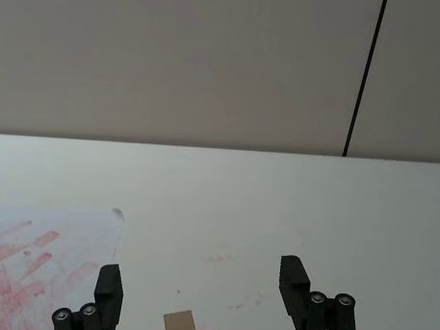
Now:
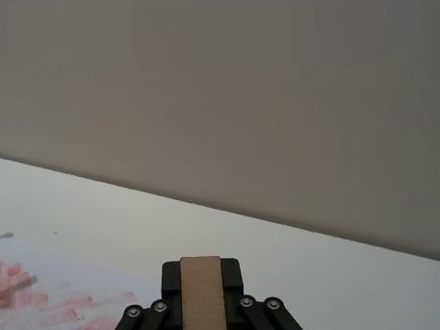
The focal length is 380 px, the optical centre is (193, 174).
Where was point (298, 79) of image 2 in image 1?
[160, 1]
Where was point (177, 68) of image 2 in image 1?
[42, 1]
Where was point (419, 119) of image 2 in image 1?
[266, 30]
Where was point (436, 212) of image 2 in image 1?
[292, 113]
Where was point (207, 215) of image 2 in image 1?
[97, 148]
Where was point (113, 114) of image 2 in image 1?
out of view
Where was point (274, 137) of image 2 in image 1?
[148, 62]
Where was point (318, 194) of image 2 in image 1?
[195, 113]
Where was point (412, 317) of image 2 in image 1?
[280, 198]
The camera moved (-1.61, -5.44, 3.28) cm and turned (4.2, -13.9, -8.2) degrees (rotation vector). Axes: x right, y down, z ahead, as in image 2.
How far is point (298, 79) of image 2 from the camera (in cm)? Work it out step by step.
In image 1: (160, 1)
Lens distortion: small
With the camera's turn undone = (160, 1) rotated by (-4.2, 13.9, 8.2) degrees = (275, 35)
Shift in y = 35 - 79 = -44 px
Pixels from centre = 35 - 174 = -139 px
Depth = (focal length × move down - pixels from centre × move ahead) / shift = (380 × (-5.44) - (-139) × 3.28) / (-44) = (-2067.2 - (-455.92)) / (-44) = -1611.28 / (-44) = 36.6 cm
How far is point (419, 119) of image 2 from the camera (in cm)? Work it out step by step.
In image 1: (266, 30)
Lens distortion: small
With the camera's turn undone = (266, 30) rotated by (-4.2, 13.9, 8.2) degrees = (385, 69)
Shift in y = 69 - 119 = -50 px
Pixels from centre = 69 - 174 = -105 px
Depth = (focal length × move down - pixels from centre × move ahead) / shift = (380 × (-5.44) - (-105) × 3.28) / (-50) = (-2067.2 - (-344.4)) / (-50) = -1722.8 / (-50) = 34.5 cm
